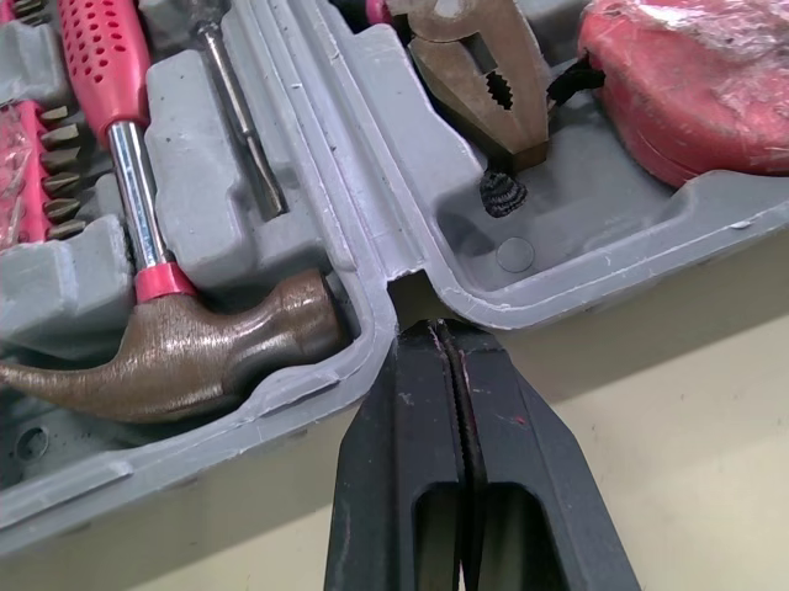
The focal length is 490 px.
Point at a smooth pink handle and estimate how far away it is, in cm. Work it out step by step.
Pixel: (107, 60)
Edge pixels: (69, 74), (150, 61)
Size in pixels = sqrt((150 - 69)**2 + (74 - 61)**2) = 82 px
Actual size ~ 2.3 cm
Distance = focal length * actual size / size in pixels = 490 * 2.3 / 82 = 13.7 cm
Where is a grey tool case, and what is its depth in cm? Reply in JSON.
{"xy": [379, 179], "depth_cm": 10.1}
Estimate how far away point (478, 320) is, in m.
0.088
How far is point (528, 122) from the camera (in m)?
0.101
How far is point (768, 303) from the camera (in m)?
0.102
